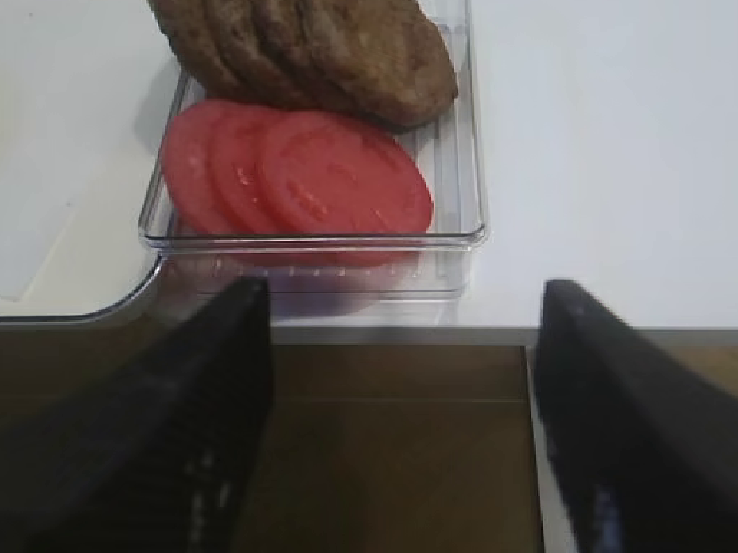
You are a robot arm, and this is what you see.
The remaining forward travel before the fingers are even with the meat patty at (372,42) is 22.9 cm.
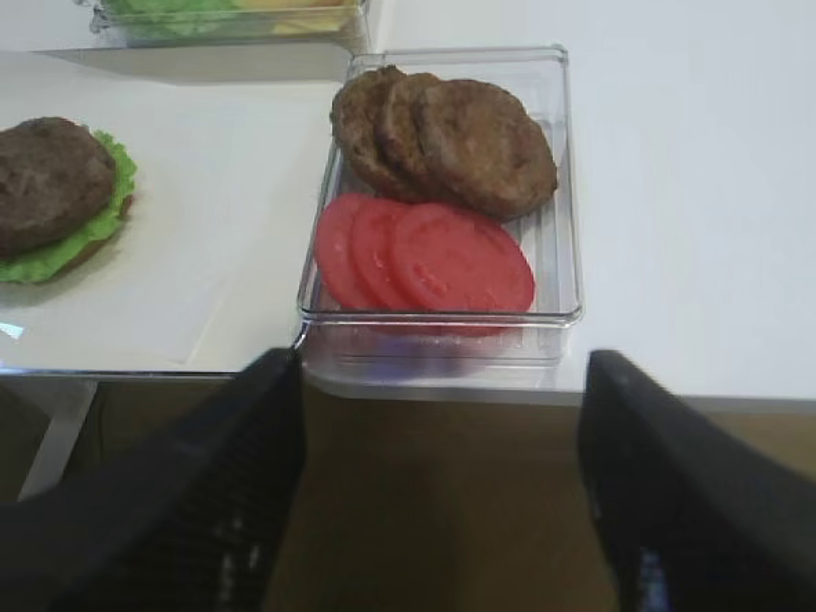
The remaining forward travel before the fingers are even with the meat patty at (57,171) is 27.4 cm.
